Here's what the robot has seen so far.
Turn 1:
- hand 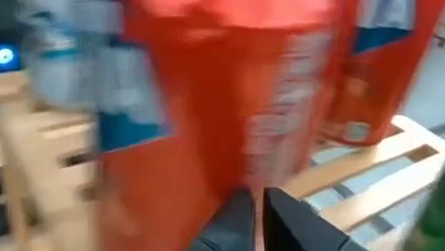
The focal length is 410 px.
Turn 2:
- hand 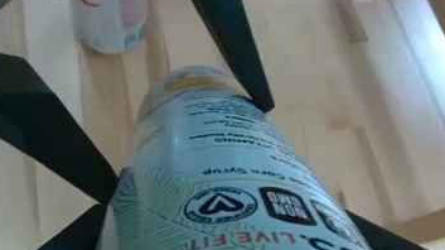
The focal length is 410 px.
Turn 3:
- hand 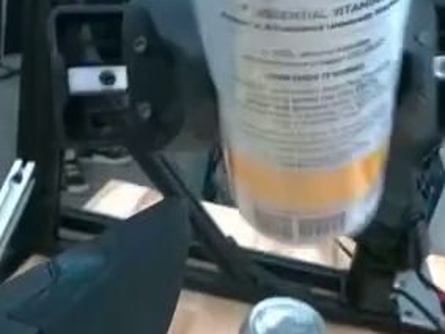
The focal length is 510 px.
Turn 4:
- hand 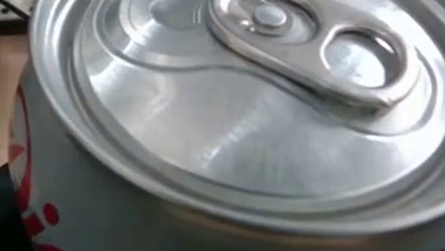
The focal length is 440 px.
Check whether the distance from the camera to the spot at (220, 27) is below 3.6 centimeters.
no
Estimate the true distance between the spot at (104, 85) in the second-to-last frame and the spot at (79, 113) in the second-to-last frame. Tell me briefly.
Looks like 1.7 centimeters.
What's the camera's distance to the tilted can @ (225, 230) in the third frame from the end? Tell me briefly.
Close to 6.2 centimeters.
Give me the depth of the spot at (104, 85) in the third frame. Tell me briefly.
Close to 21.7 centimeters.
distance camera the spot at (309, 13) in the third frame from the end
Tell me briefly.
Roughly 46.8 centimeters from the viewpoint.
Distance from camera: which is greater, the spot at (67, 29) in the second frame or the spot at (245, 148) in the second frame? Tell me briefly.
My answer is the spot at (67, 29) in the second frame.
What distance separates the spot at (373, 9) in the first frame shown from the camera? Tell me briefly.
Looks like 20.1 centimeters.
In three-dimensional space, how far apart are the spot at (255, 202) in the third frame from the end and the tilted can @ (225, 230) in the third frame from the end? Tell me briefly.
The distance is about 0.9 centimeters.
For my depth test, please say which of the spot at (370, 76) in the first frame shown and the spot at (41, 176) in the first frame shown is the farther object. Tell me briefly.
That would be the spot at (370, 76) in the first frame shown.
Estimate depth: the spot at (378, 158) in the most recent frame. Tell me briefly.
Close to 6.2 centimeters.
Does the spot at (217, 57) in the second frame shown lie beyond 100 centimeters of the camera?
no
